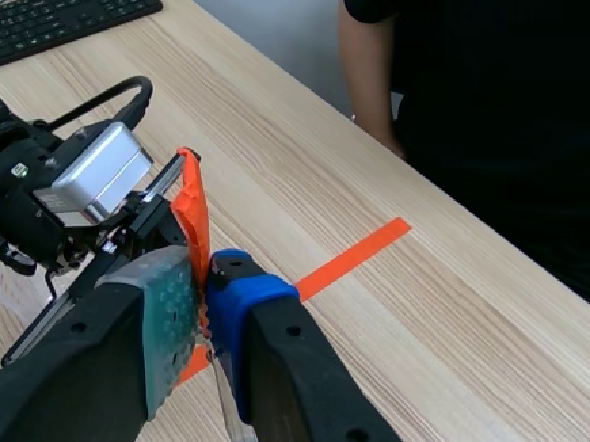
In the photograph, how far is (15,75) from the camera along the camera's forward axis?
66.9 cm

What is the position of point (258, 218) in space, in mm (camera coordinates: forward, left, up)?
(549, 38, 2)

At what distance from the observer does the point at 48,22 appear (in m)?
0.722

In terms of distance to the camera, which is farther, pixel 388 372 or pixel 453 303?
pixel 453 303

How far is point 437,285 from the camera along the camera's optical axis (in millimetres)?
510

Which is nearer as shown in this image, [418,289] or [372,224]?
[418,289]

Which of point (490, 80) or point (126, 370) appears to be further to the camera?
point (490, 80)

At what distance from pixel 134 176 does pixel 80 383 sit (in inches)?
6.60

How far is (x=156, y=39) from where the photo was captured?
733mm

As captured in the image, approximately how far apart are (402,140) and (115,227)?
0.602 m

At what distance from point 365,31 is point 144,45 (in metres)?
0.314

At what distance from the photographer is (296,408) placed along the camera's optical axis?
7.2cm

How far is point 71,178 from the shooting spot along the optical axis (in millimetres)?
215

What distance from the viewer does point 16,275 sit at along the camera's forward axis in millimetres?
481

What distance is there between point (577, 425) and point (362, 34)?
0.578 m

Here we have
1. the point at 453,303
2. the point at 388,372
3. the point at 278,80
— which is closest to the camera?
the point at 388,372

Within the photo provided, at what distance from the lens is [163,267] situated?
11.0 centimetres

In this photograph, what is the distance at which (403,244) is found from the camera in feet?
1.766

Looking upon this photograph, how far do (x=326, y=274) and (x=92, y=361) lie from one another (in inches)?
17.15

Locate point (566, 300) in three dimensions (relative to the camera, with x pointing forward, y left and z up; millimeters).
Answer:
(510, -253, -75)

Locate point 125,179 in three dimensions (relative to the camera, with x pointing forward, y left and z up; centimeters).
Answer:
(23.0, 7.4, 1.8)

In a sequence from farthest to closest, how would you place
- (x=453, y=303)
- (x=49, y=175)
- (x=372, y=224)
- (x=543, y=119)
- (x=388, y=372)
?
(x=543, y=119), (x=372, y=224), (x=453, y=303), (x=388, y=372), (x=49, y=175)

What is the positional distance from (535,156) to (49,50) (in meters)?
0.625
